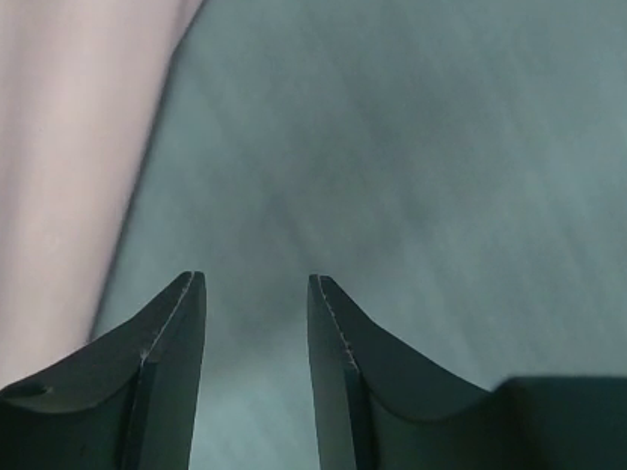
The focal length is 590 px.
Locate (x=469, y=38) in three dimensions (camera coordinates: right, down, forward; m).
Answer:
(0.051, -0.065, 0.198)

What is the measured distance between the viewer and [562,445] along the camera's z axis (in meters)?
0.03

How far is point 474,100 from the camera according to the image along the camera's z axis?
7.97 inches

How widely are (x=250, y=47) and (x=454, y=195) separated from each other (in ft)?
0.28

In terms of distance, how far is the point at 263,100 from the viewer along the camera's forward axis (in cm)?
19.0

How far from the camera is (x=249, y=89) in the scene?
18.8 centimetres

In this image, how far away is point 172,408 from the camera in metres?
0.10

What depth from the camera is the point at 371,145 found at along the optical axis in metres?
0.20

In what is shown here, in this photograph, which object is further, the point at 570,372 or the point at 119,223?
the point at 570,372

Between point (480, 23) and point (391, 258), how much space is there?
84 millimetres

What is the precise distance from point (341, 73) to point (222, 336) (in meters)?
0.10

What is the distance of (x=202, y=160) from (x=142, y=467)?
128 mm

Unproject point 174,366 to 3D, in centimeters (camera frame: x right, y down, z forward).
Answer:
(-2.4, 2.3, 10.0)

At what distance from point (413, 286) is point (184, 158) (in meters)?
0.09

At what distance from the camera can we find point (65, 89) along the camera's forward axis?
17.6 cm

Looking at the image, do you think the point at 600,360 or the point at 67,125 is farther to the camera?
the point at 600,360

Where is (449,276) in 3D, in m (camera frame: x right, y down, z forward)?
(0.047, 0.014, 0.212)

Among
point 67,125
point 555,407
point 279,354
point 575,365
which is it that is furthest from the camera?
point 575,365

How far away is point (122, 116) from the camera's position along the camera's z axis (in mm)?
180

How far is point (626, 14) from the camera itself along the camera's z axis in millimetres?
207

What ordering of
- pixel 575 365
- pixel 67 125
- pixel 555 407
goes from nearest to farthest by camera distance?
pixel 555 407 < pixel 67 125 < pixel 575 365

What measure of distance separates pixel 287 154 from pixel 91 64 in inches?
2.67

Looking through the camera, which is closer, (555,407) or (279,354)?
(555,407)
